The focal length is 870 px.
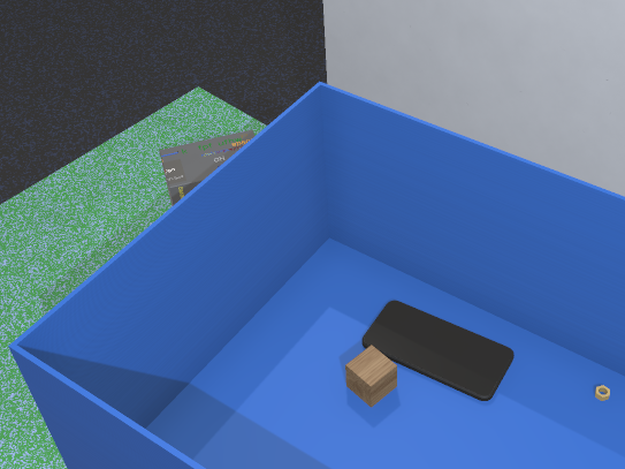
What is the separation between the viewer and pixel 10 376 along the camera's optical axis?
2.993 feet

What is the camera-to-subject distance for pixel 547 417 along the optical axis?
0.836m

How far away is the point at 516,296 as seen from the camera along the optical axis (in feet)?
2.921

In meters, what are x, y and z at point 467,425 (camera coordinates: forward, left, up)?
(0.835, -0.150, -0.184)

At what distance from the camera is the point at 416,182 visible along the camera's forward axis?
2.876ft

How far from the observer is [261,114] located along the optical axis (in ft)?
7.573

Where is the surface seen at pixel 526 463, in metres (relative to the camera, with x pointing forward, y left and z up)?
(0.802, -0.198, -0.212)

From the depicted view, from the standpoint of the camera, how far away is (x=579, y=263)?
808 mm

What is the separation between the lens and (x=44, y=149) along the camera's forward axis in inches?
88.65

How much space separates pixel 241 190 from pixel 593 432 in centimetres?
40.6

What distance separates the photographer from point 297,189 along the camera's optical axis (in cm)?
91.8

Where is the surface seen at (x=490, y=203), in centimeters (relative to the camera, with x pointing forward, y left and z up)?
(83.0, -17.1, 3.0)

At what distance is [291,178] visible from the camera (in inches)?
35.39

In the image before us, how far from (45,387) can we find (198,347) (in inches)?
9.01
